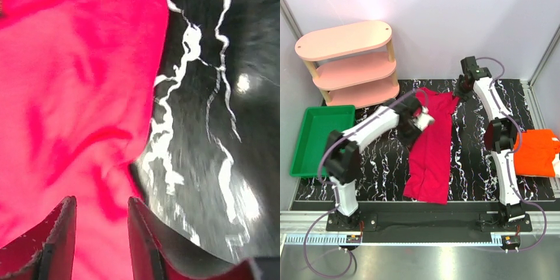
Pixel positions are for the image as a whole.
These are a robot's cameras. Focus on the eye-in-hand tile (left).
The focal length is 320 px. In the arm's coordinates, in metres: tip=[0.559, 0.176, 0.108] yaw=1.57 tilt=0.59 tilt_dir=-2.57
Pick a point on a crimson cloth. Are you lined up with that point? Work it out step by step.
Crimson cloth: pixel (45, 110)
Where the gripper would land: (145, 143)
Error right in the picture ≈ -0.071 m
Error up in the picture ≈ 0.023 m
Picture right, in the arm's axes = (cos(yaw), sin(yaw)) = (cos(1.57), sin(1.57)) = (0.001, 1.000)
Picture up, in the arm's axes = (-sin(yaw), cos(yaw)) = (-1.000, 0.001)
Move = error right * picture right + error up * picture up = -0.071 * (0.001, 1.000) + 0.023 * (-1.000, 0.001) = (-0.023, -0.071) m
New position = tip + move = (0.559, 0.176) + (-0.023, -0.071) = (0.536, 0.105) m
Distance to move = sqrt((-0.023)^2 + (-0.071)^2) = 0.075 m
Lined up (within 0.02 m)? 0.075 >= 0.02, so no
